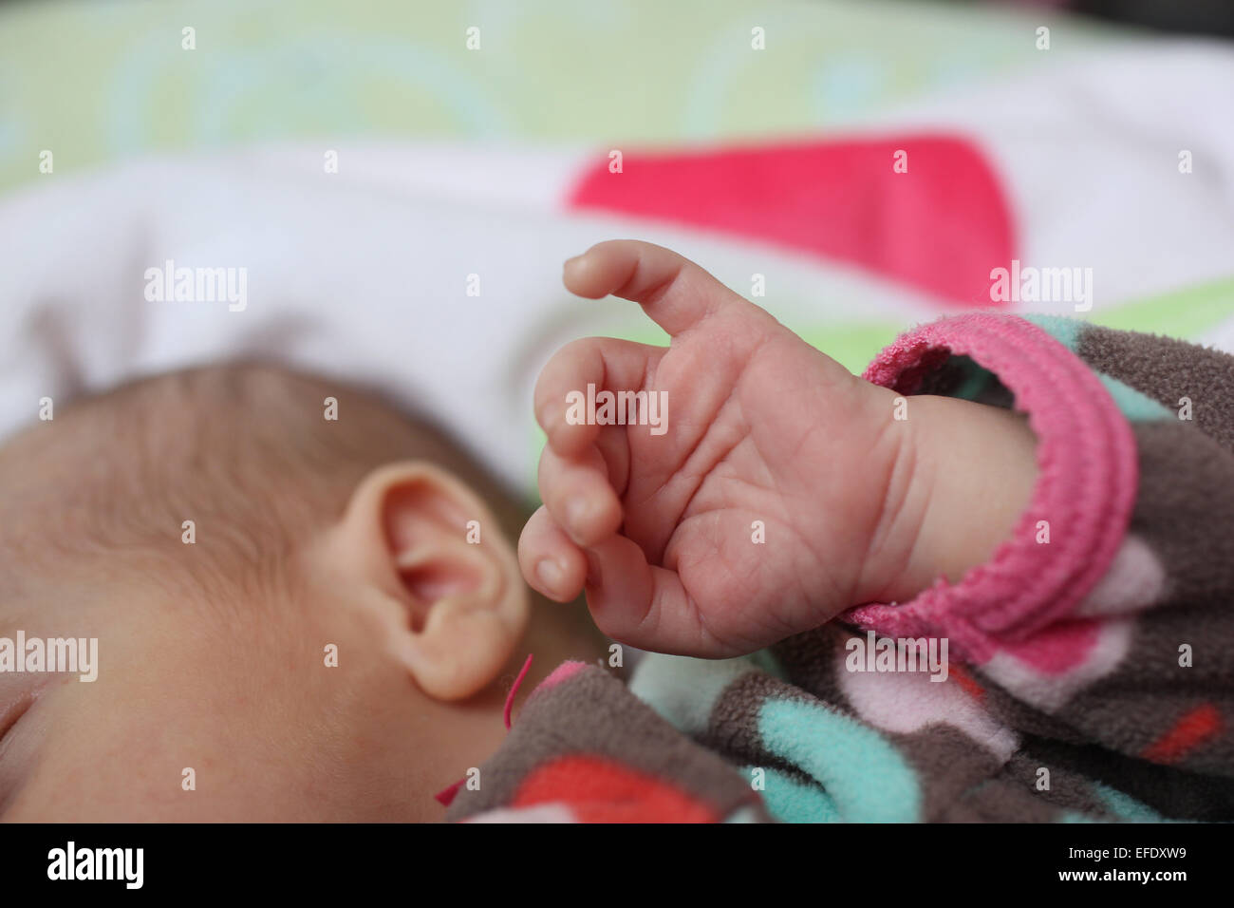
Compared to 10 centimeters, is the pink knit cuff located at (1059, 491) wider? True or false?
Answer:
False
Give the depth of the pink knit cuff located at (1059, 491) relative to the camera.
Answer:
Approximately 9.4 inches
